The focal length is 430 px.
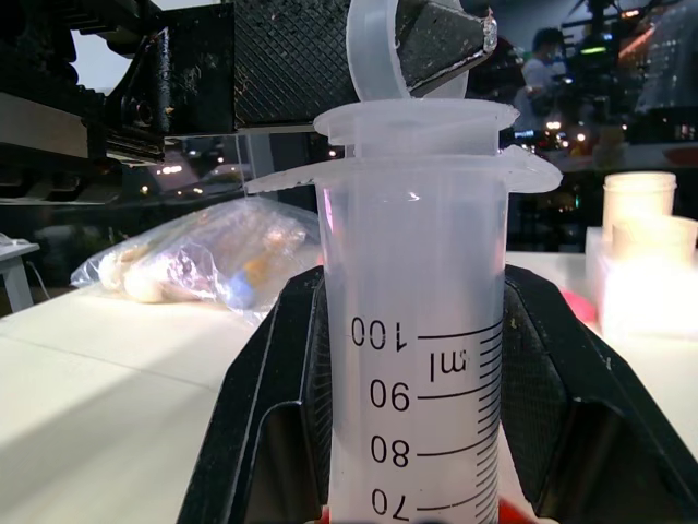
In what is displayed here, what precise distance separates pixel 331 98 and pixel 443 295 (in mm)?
45

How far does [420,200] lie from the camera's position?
0.225ft

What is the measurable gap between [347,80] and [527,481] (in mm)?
78

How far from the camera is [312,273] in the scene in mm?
86

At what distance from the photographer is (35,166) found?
0.079 meters

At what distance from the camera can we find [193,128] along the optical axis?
0.321 feet

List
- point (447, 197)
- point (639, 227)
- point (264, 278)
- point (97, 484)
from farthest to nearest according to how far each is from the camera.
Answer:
point (264, 278), point (639, 227), point (97, 484), point (447, 197)

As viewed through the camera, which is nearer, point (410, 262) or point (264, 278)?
point (410, 262)

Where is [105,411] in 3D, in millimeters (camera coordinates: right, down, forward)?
(-182, 113, 327)

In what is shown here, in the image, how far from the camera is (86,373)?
15.22 inches

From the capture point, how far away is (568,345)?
0.211ft

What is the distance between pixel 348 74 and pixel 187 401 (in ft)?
1.011

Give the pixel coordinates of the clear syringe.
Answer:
(414, 360)

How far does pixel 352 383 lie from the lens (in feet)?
0.252

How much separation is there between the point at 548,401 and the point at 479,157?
1.49 inches

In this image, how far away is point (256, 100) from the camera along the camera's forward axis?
0.088 m

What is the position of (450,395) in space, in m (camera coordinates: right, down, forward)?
(0.018, 0.022, 0.072)

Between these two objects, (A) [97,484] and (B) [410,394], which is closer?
(B) [410,394]
